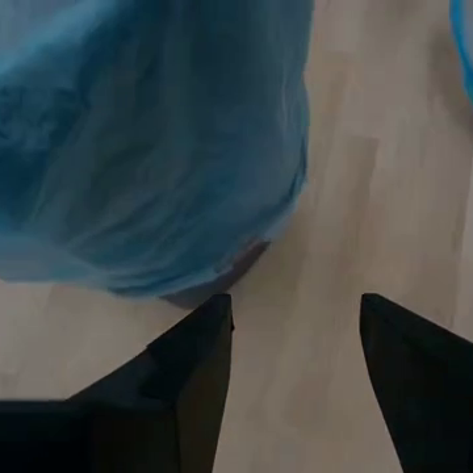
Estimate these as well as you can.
Quick one: fingertip distance to the sky-blue bag at pixel (88,145)? Use inches. Answer: 3.0 inches
